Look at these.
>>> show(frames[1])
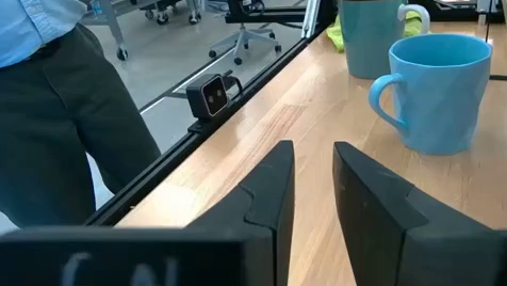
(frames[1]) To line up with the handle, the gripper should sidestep right.
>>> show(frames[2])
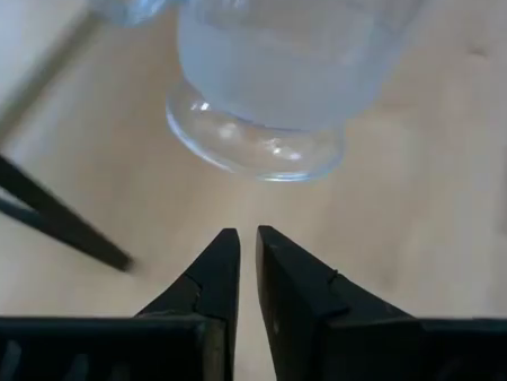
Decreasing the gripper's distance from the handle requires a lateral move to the left.
